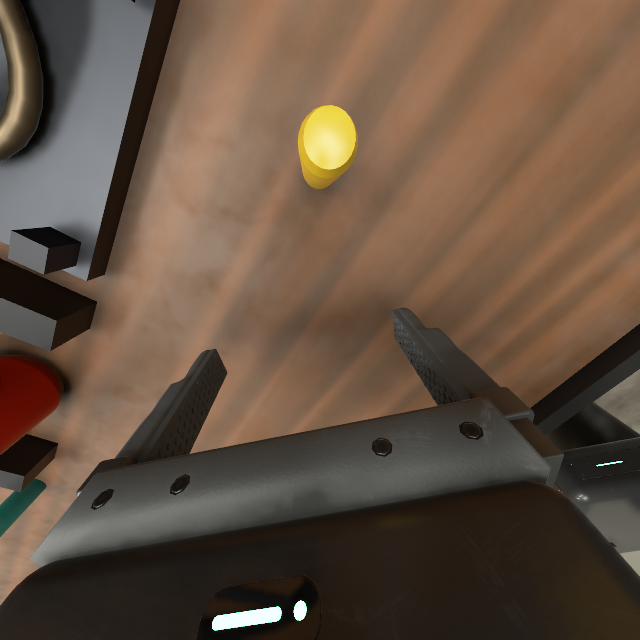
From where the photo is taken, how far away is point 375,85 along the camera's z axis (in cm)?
12.8

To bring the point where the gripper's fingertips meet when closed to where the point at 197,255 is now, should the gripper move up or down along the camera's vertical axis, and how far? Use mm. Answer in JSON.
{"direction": "up", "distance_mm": 57}

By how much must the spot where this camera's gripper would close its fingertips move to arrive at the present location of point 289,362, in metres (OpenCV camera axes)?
(-0.016, 0.021, 0.048)

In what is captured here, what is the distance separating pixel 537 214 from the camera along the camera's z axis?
160 mm

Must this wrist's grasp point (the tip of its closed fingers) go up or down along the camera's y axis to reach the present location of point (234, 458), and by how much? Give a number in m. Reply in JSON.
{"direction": "down", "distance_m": 0.022}

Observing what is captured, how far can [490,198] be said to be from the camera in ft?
0.506

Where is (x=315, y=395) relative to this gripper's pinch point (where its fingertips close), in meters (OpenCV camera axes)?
(0.005, 0.054, 0.065)

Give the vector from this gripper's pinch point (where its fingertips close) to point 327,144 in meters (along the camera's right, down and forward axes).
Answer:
(0.011, -0.068, -0.079)

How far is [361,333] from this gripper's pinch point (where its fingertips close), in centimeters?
5.8

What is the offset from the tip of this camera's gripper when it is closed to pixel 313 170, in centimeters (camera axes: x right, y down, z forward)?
(0.7, -6.4, -7.2)

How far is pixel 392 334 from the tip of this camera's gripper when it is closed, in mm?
79

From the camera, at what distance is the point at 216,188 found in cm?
14.5

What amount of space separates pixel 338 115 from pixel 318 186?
57 mm

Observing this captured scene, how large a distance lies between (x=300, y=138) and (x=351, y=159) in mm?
17

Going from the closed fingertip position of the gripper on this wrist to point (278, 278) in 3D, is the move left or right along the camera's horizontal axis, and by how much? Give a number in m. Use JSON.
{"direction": "left", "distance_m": 0.020}

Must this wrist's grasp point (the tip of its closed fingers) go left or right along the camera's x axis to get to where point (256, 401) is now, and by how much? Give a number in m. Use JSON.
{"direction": "left", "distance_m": 0.048}

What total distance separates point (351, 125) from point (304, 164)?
1.8cm

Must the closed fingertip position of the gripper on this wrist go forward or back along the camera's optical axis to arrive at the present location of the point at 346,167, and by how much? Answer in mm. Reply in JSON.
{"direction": "back", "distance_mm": 72}

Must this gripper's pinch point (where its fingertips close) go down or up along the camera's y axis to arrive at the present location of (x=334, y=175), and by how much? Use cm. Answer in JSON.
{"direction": "up", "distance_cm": 6.4}

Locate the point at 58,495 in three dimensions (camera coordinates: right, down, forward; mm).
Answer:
(-285, 191, 265)
